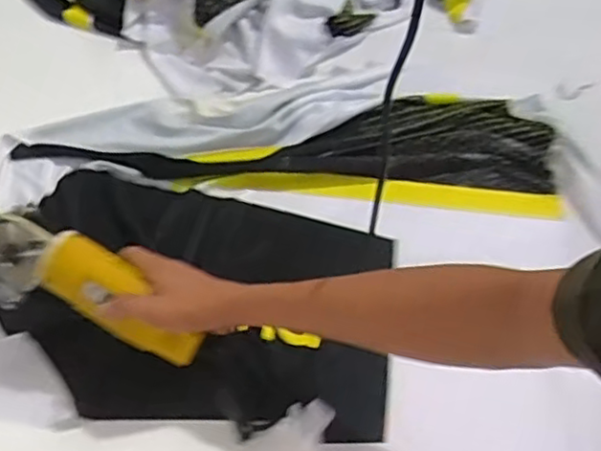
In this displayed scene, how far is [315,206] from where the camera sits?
83.9 centimetres

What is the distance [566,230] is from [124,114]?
1.979ft

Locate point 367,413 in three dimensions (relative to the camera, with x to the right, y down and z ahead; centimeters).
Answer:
(6.4, 18.4, 64.1)

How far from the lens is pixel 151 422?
0.623m

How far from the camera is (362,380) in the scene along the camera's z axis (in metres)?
0.652

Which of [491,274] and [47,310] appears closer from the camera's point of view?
[491,274]

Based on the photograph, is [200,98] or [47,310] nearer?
[47,310]

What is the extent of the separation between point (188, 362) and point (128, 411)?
0.075 metres

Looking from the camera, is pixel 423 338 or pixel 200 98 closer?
pixel 423 338

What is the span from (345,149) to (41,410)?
49.4cm

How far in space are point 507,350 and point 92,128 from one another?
2.139ft

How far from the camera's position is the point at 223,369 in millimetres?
640

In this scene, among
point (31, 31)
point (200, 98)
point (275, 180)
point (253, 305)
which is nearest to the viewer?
point (253, 305)

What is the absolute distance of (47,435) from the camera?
61.3 cm

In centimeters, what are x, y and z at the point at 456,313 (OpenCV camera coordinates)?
(11.7, 6.7, 50.9)

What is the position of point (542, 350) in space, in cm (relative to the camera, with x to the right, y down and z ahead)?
(17.0, 9.0, 48.1)

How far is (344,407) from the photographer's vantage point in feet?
2.099

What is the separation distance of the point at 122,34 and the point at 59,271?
0.569 meters

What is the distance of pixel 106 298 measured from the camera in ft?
2.014

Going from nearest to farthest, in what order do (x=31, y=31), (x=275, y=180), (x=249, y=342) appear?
(x=249, y=342), (x=275, y=180), (x=31, y=31)

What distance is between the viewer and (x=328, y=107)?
0.941 m

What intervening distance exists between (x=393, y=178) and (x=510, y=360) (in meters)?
0.396

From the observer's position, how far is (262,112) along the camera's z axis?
91.8 cm
